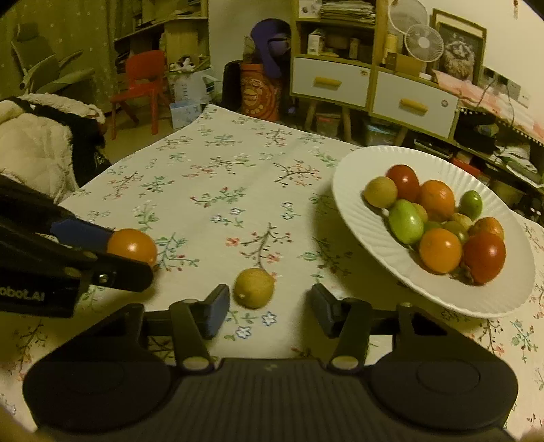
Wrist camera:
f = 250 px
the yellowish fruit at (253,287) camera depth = 5.8in.
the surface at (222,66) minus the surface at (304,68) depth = 17.9in.
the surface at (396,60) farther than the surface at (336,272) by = 22.4in.
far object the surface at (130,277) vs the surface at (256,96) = The surface at (256,96).
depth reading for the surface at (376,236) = 6.3in.
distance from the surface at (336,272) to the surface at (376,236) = 1.5in.
